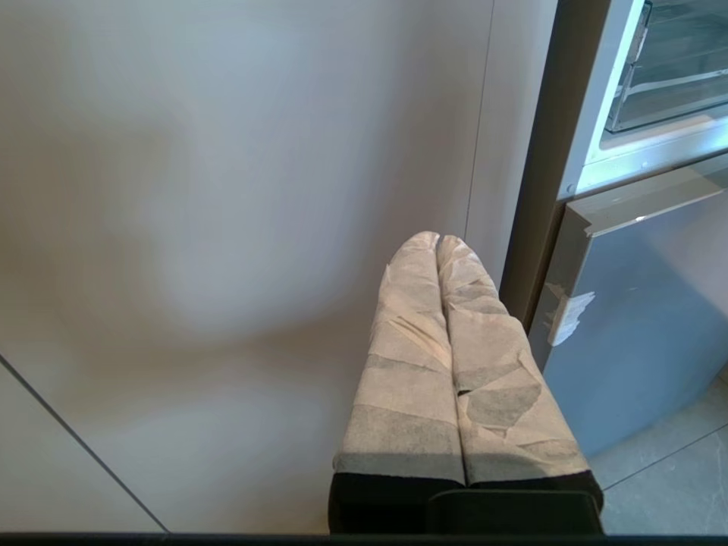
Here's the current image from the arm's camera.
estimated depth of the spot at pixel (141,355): 47.3 cm
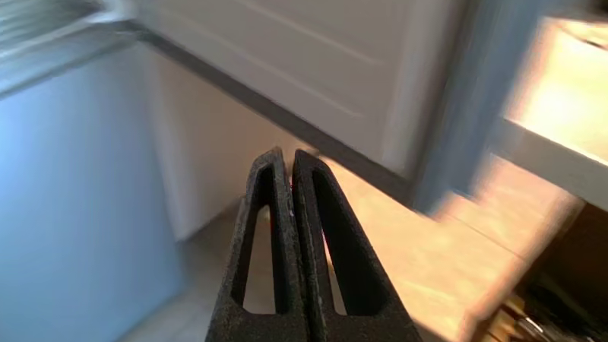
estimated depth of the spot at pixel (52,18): 68.8 cm
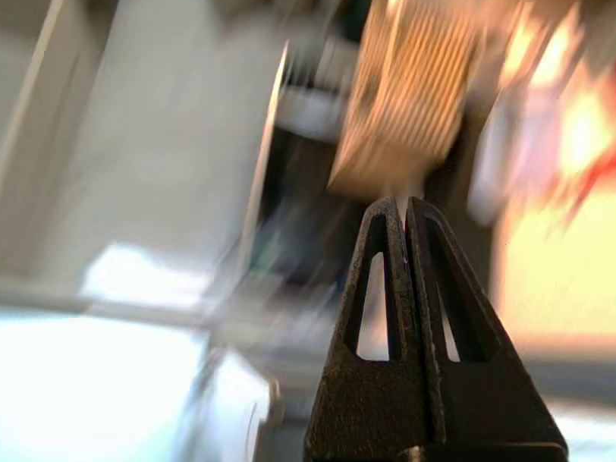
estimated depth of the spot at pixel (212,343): 72.9 cm
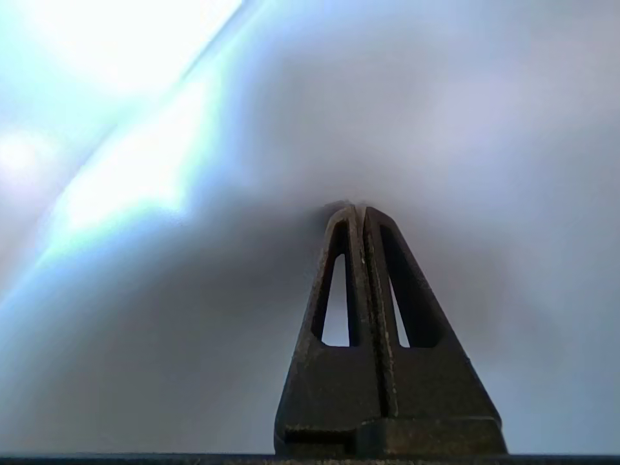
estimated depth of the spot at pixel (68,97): 20.9 cm
